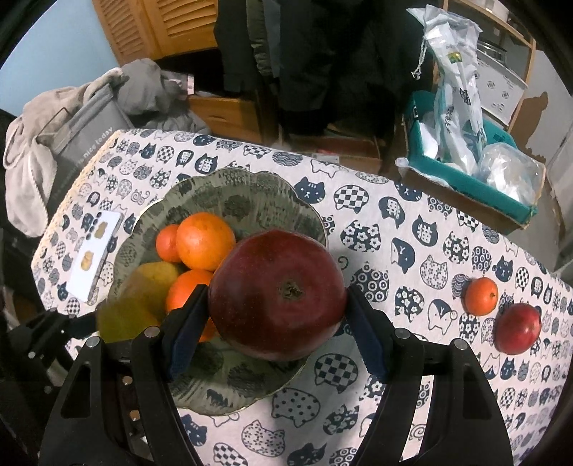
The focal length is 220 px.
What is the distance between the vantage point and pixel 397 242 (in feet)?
0.695

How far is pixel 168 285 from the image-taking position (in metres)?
0.192

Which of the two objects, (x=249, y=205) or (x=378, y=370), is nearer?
(x=378, y=370)

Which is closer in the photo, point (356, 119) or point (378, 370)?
point (378, 370)

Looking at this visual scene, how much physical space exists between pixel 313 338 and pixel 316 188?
0.652 ft

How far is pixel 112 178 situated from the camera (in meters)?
0.339

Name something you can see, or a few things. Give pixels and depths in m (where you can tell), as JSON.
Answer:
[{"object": "yellow-green pear", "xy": [150, 283], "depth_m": 0.181}, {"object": "big dark red apple", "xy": [275, 294], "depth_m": 0.088}, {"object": "grey bag", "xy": [85, 133]}, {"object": "grey-green patterned bowl", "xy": [221, 380], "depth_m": 0.179}]

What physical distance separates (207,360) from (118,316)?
4.00 inches

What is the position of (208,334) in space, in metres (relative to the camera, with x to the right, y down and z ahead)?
(-0.062, 0.092, 0.178)

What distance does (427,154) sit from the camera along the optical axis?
1.128ft

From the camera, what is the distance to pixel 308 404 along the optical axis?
0.483 ft

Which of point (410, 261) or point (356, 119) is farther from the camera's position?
point (356, 119)

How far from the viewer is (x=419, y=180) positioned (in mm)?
339

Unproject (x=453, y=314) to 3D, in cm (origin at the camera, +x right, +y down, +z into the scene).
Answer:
(20.0, 9.4, 17.8)

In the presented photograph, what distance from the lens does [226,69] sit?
0.448 meters

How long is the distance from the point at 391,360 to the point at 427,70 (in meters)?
0.580

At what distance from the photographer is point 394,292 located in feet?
0.624

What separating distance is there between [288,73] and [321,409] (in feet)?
1.712
